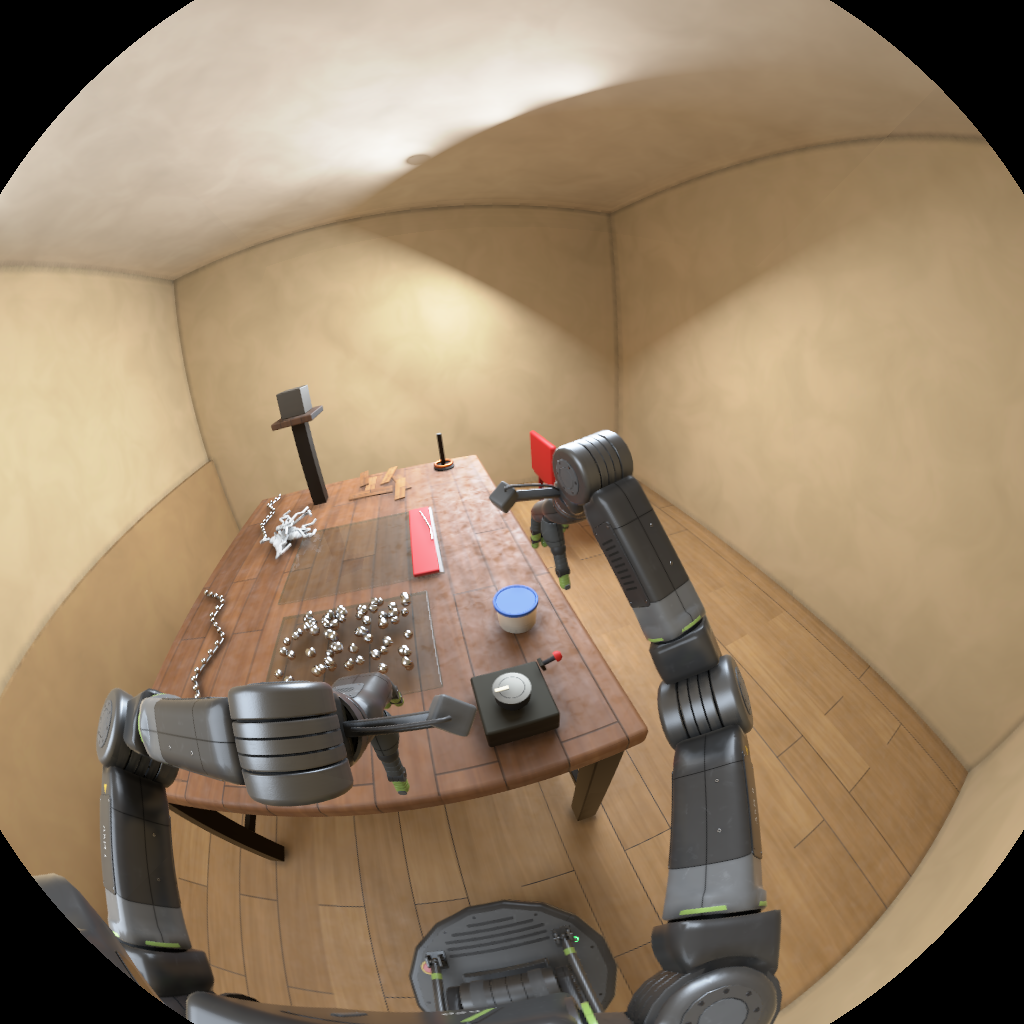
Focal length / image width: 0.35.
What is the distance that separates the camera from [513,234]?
7.805 ft

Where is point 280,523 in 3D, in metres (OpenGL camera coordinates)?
(-1.081, -0.054, -1.461)

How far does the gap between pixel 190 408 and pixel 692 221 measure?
412.2 centimetres

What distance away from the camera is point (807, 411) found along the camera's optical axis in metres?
1.42

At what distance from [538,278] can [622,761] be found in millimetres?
3277

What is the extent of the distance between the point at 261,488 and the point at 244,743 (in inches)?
131.90

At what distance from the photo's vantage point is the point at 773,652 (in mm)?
1412

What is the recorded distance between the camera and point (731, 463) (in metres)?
2.10

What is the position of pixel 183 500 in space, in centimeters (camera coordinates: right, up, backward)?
(-248.2, 8.7, -195.2)

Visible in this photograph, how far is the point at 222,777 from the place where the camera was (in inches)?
5.08

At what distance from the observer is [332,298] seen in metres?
2.25

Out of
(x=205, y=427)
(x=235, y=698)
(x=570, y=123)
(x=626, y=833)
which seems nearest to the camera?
(x=235, y=698)

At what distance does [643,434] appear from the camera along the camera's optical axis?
3.05 metres

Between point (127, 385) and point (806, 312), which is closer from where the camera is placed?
point (806, 312)

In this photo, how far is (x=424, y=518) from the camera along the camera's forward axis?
1342 millimetres

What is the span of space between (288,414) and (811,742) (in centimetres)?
268.0

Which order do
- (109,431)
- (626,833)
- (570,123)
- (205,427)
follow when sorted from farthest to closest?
(205,427) → (109,431) → (570,123) → (626,833)

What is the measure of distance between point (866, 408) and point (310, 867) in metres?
2.97

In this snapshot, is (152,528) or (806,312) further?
(152,528)

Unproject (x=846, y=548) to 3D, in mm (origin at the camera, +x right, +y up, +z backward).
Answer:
(1731, -189, -1309)

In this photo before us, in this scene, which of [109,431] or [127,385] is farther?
[127,385]

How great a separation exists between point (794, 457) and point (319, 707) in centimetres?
223.6

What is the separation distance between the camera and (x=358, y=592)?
39.79 inches
